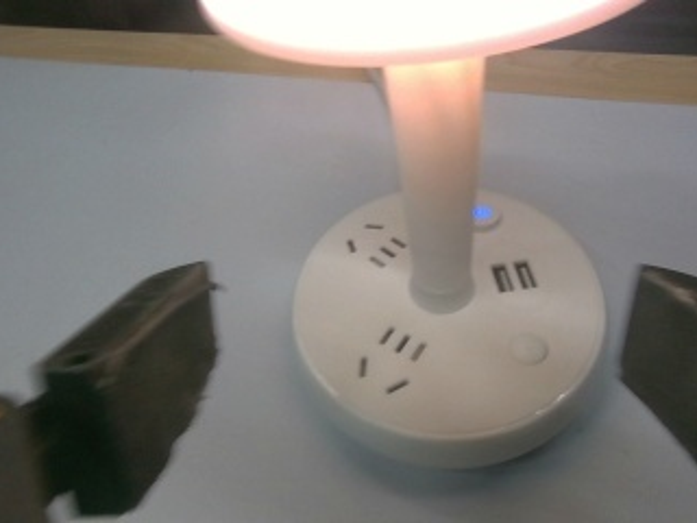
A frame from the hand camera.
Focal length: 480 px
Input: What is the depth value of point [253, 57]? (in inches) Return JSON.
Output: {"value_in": 15.7}
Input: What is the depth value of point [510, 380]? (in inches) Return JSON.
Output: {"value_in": 6.0}
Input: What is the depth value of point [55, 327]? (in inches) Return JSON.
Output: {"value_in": 9.2}
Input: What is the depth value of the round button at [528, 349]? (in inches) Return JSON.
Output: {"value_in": 6.2}
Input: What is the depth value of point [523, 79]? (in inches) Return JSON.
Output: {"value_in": 13.4}
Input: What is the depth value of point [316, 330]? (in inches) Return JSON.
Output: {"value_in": 6.9}
